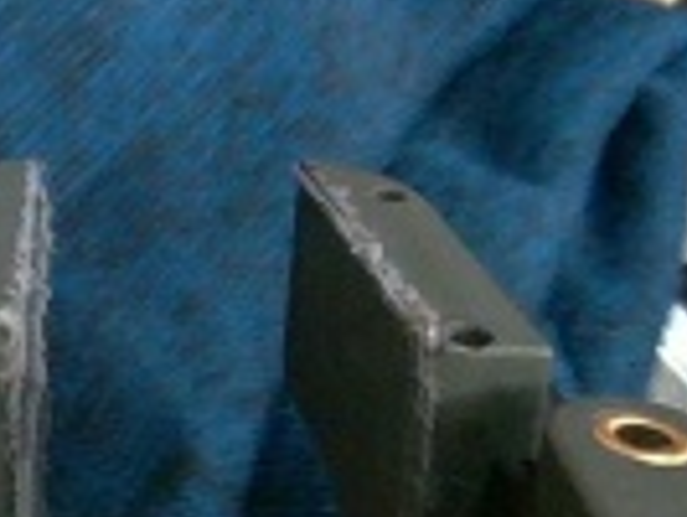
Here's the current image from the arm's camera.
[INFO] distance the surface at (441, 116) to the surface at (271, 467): 3.8 inches
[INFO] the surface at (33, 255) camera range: 3.5 inches
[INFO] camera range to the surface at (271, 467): 4.4 inches
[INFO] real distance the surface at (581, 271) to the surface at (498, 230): 1.0 inches
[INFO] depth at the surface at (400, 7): 7.5 inches
